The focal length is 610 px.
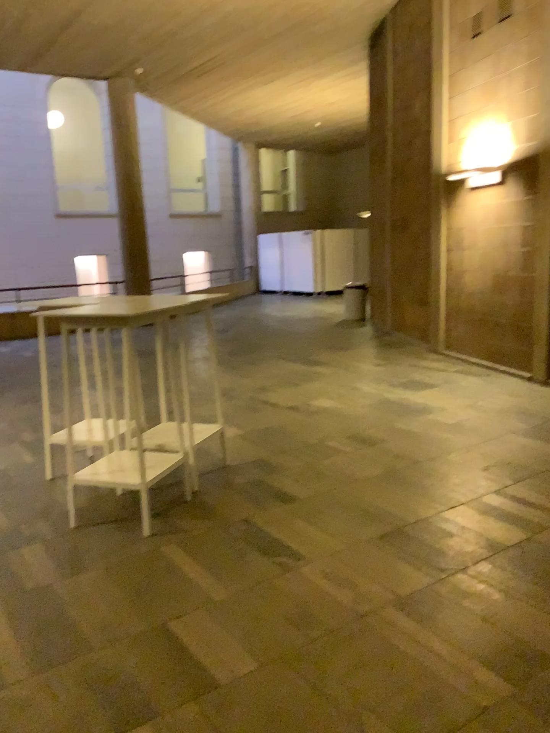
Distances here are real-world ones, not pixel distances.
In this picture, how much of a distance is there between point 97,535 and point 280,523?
0.97 meters

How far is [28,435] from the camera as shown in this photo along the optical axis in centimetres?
490

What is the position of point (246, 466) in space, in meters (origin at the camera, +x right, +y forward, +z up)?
(-0.19, 4.13, -0.74)

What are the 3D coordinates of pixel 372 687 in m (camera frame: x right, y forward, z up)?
(0.33, 2.03, -1.10)

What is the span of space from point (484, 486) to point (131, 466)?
208 centimetres

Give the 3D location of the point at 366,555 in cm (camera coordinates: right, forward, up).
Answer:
(44, 289, -94)

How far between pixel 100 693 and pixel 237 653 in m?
0.49

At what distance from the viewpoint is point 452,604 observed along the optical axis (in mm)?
2465

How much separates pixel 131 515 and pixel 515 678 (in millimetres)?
2151

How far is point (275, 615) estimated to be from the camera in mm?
2439

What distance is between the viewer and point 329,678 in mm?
2074

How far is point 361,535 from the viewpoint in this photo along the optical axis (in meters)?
3.09

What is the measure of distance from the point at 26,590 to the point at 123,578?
425 mm

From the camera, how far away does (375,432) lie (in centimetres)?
473

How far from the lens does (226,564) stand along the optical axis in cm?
286

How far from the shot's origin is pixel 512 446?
4301 millimetres

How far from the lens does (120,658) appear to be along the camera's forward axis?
2.21 meters
